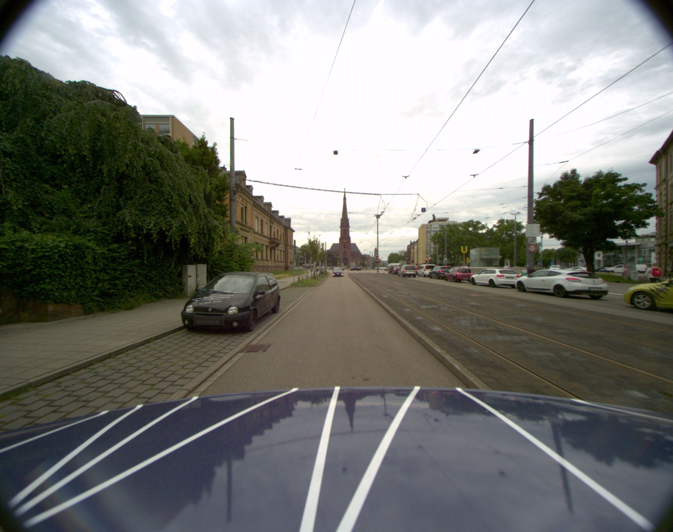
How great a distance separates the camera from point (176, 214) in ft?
27.5

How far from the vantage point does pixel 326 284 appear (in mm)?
23377

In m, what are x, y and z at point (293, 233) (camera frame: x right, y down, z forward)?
(-11.73, -9.16, 62.41)

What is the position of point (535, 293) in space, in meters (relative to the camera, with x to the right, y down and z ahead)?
(12.08, 1.50, 14.47)

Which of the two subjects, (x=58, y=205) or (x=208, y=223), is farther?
(x=208, y=223)

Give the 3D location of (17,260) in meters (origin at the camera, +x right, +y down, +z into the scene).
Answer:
(-7.23, -0.18, 5.33)

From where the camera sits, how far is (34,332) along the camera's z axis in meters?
5.38

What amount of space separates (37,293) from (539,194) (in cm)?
3958

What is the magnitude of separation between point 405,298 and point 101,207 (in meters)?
11.7

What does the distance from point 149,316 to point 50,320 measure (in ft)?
6.38

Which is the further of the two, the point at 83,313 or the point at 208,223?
the point at 208,223

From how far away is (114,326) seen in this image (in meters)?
5.99

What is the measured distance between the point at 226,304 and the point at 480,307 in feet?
27.8

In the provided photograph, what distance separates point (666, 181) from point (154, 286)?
169 ft

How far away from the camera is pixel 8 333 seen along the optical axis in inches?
207

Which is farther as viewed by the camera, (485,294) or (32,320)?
(485,294)

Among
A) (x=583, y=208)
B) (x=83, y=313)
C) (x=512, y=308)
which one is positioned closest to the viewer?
(x=83, y=313)

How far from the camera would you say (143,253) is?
7.93 meters

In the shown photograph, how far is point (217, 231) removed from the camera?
991 centimetres

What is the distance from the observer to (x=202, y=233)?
32.1ft

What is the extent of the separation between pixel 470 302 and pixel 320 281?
16.6 metres

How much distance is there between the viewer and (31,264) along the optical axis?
533 centimetres

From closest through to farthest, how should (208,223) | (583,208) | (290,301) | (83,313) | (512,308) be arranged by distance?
1. (83,313)
2. (512,308)
3. (208,223)
4. (290,301)
5. (583,208)
